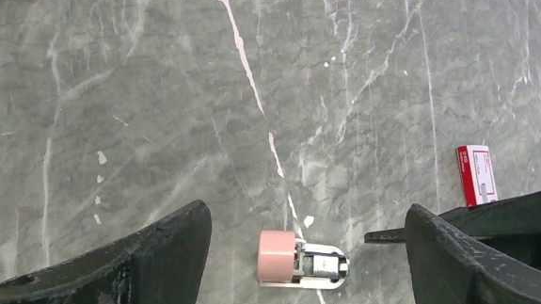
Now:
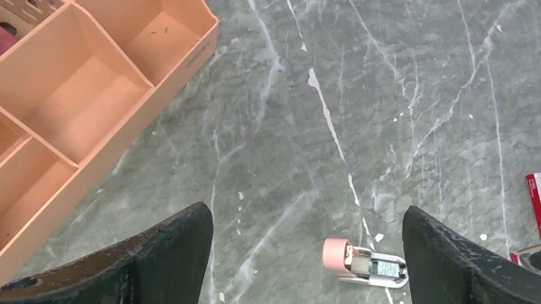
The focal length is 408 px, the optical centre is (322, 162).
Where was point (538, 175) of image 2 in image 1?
[470, 148]
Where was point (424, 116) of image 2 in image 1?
[358, 65]
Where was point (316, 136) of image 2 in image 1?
[224, 73]
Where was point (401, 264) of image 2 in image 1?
[340, 258]
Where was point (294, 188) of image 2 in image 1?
[191, 149]
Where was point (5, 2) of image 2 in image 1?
out of view
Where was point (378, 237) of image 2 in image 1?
[308, 221]
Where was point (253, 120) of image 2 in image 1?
[124, 35]
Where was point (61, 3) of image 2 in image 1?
out of view
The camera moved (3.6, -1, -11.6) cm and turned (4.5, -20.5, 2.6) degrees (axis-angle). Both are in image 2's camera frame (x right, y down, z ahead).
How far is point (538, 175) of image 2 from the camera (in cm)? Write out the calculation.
Match in image 1: (470, 148)
Lens distortion: small
Corrected for the turn = (470, 148) rotated by (-4.5, 20.5, -2.6) degrees = (669, 169)
Shift in x = 669 - 538 = 131 px
Pixels from centre = 669 - 322 = 347 px
Depth = (focal length * move right - pixels from centre * move ahead) / shift = (408 * 3.6 - 347 * (-11.6)) / 131 = (1468.8 - (-4025.2)) / 131 = 5494 / 131 = 41.9 cm
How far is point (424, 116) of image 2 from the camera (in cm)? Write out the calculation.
Match in image 1: (358, 65)
Lens distortion: small
Corrected for the turn = (358, 65) rotated by (-4.5, 20.5, -2.6) degrees = (511, 85)
Shift in x = 511 - 424 = 87 px
Pixels from centre = 511 - 322 = 189 px
Depth = (focal length * move right - pixels from centre * move ahead) / shift = (408 * 3.6 - 189 * (-11.6)) / 87 = (1468.8 - (-2192.4)) / 87 = 3661.2 / 87 = 42.1 cm
